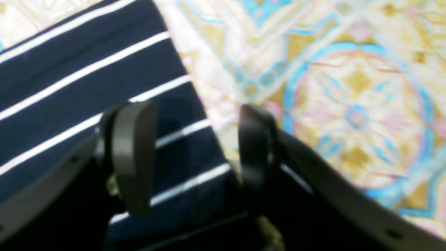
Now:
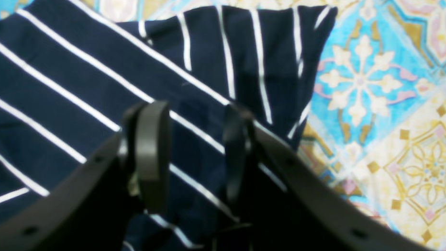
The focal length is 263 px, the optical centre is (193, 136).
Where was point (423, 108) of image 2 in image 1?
out of view
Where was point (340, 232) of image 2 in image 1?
on the gripper
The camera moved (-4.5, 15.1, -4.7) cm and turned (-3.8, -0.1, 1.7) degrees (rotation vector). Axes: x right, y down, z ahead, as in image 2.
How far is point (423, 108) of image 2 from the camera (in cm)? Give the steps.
Same point in image 1: out of view, so can't triangulate
Estimated depth ≈ 19.6 cm
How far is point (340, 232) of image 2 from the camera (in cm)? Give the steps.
Same point in image 1: it moves with the camera, so can't triangulate
Estimated depth ≈ 5.5 cm
